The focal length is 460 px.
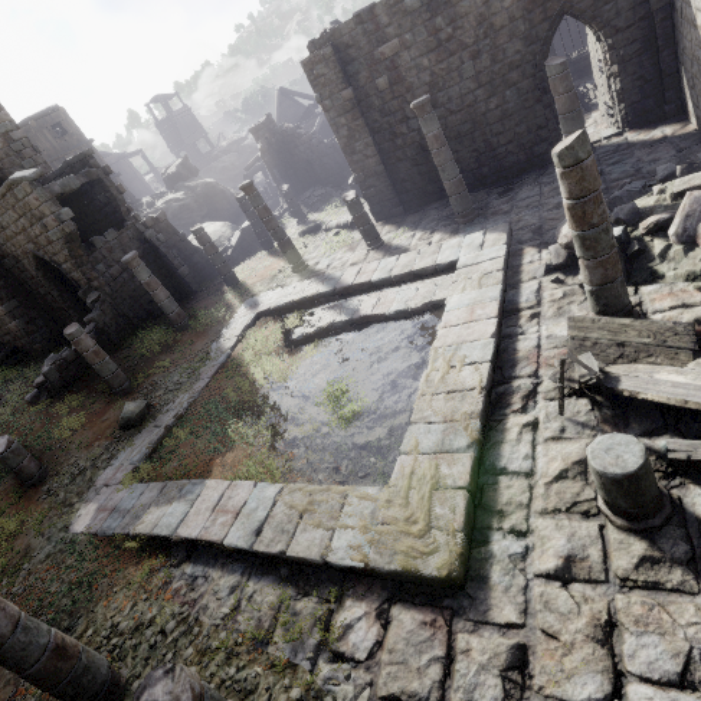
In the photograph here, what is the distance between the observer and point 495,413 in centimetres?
779

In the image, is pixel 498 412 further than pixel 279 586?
Yes

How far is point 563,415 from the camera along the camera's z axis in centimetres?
707

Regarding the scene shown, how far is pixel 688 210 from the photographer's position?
26.8 ft

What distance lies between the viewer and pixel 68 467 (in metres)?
12.7

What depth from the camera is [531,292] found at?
9.88 meters

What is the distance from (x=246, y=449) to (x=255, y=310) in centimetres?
693

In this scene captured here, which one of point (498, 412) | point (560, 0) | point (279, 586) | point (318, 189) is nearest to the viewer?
point (279, 586)

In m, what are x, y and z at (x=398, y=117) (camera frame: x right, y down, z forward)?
(1.68, -8.36, 15.92)

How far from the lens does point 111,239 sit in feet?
59.1

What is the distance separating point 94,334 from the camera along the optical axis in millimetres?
16884

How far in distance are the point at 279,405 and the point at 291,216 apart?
60.4 ft

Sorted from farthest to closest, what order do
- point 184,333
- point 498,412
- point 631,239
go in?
point 184,333, point 631,239, point 498,412

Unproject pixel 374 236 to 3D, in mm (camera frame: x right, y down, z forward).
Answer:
(856, -4105, 16197)

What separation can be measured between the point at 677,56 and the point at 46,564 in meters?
19.9

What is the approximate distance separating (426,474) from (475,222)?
31.9ft

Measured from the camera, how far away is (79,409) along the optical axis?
48.2 ft

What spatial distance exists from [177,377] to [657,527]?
12.8 meters

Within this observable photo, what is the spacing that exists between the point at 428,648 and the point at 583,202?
6204 mm

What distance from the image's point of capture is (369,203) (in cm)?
1825

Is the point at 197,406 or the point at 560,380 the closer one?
the point at 560,380

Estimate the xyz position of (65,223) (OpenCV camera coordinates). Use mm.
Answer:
(-9920, -4440, 15432)

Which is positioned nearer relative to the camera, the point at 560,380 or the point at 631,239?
the point at 560,380
